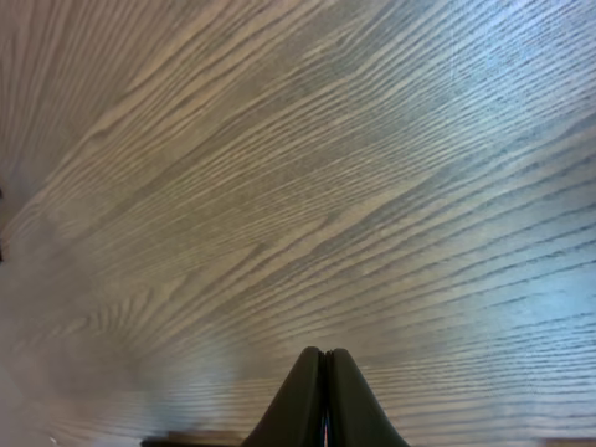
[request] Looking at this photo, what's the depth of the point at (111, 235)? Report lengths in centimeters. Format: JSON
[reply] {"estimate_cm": 44.3}
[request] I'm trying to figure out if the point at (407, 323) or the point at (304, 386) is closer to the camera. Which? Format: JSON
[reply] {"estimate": "point at (304, 386)"}
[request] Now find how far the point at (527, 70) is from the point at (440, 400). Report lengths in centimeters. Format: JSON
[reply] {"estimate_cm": 21.9}
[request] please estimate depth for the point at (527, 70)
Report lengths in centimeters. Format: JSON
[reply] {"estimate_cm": 18.1}
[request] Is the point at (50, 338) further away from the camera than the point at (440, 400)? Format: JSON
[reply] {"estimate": true}
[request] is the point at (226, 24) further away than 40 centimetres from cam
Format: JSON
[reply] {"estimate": false}
